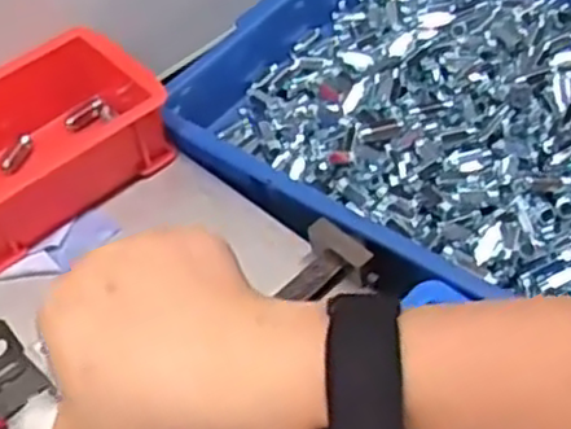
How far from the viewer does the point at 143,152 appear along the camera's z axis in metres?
0.541

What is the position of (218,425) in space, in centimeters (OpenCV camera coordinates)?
(-2.4, 7.4, 30.3)

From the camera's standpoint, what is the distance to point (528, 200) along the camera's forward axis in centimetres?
50.5

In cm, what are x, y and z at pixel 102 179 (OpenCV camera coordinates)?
(-10.9, -2.1, 53.0)

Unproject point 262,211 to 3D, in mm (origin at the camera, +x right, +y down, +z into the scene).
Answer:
(-13, -1, 520)

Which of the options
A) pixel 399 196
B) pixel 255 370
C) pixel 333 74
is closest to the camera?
pixel 255 370

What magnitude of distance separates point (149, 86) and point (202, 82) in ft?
0.258

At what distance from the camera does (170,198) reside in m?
0.533

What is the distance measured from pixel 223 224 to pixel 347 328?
9.37 inches

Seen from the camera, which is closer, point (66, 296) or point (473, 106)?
point (66, 296)

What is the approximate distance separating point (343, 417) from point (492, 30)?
1.263 ft

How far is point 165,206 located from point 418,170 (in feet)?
0.508

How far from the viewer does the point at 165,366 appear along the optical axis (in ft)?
1.012

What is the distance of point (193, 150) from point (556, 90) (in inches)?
9.02

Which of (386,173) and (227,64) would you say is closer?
(386,173)

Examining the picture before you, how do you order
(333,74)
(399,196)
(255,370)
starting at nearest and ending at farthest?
(255,370) → (399,196) → (333,74)

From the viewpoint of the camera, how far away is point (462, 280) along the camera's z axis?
449 millimetres

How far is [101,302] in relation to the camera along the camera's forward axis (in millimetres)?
318

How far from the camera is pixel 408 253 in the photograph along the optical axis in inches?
18.25

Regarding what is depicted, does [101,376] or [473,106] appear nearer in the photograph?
[101,376]

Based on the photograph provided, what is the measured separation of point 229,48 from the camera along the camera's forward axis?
1.993ft

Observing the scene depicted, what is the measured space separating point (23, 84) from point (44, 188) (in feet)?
0.359

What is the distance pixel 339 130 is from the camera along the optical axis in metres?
0.549
